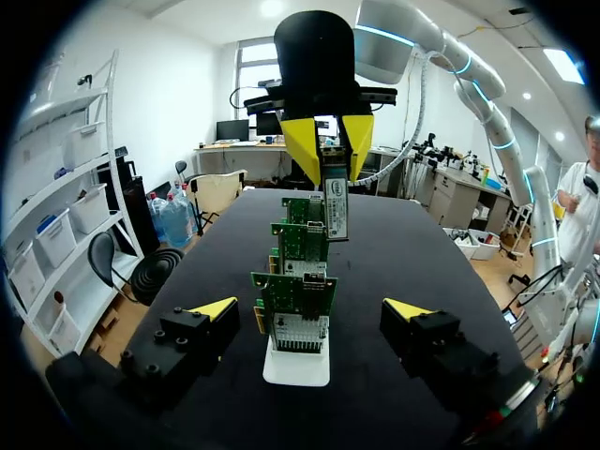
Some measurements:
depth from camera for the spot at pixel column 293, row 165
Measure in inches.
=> It's roughly 98.4 in from the lens.
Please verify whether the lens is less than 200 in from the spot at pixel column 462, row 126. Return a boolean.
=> True
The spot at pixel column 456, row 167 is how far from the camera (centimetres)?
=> About 221.1 cm.
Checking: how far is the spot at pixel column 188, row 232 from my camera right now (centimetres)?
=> It's roughly 162.7 cm from the lens.
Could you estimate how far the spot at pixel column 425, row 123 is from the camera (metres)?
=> Its depth is about 2.351 m.
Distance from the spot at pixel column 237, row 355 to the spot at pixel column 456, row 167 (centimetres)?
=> Straight line: 320.9 cm.
